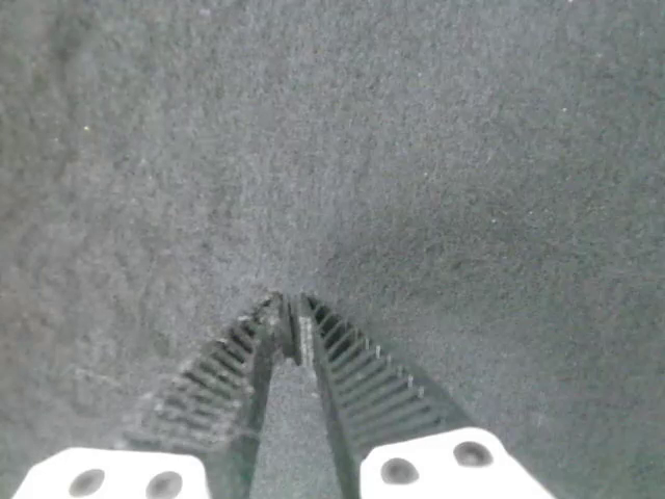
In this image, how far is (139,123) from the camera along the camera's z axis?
0.13m

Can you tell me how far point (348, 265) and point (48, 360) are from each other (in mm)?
94

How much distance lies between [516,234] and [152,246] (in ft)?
0.34

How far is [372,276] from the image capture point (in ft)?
0.45

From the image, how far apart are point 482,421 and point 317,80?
0.373ft

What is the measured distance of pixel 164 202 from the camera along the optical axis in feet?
0.43

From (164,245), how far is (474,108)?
94 mm

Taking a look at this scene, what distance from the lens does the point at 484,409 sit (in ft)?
0.48

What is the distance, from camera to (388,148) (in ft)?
0.43

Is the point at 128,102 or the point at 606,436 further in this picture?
the point at 606,436

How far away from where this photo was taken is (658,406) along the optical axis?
5.80 inches

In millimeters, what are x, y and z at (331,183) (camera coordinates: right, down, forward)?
(1, -16, 132)

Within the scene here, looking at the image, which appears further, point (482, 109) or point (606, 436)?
point (606, 436)

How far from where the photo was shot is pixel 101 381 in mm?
142

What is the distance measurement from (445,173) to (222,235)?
0.213ft

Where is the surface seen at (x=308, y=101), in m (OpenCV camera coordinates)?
(-0.005, -0.038, 0.127)

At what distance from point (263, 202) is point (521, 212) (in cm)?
7.3

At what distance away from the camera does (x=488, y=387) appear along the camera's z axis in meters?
0.14

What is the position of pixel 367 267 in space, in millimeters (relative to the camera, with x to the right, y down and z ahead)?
(12, 8, 137)

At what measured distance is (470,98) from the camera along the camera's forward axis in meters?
0.13
